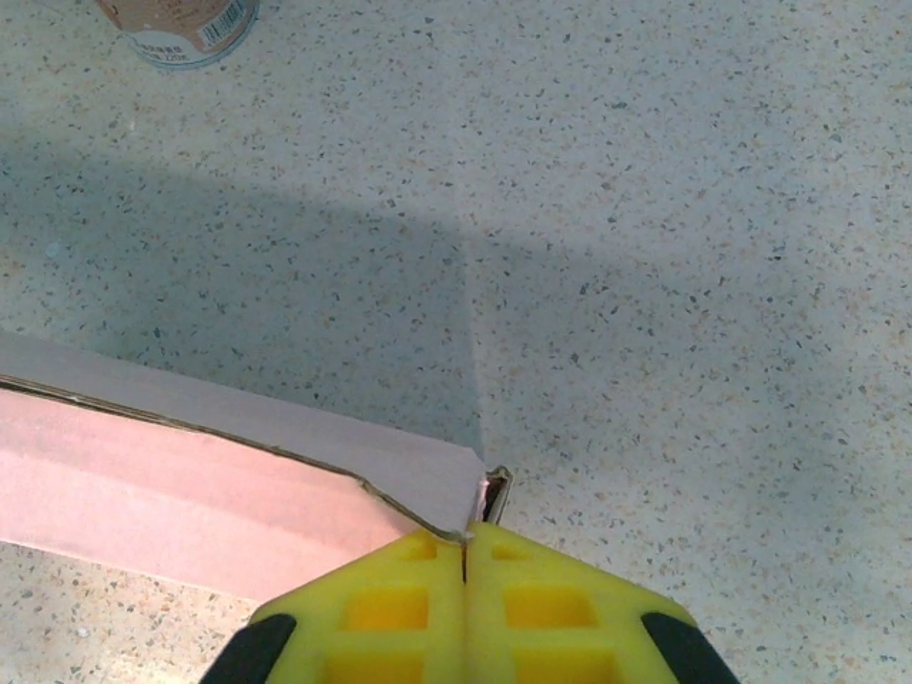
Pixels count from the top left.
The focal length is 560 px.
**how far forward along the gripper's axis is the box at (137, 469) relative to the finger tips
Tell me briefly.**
1.2 cm forward.

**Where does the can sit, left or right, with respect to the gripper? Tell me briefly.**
Confirmed: left.

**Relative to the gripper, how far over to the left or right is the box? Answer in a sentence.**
My estimate is 6.0 cm to the left.

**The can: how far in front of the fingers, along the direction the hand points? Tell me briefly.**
Approximately 23.9 cm.

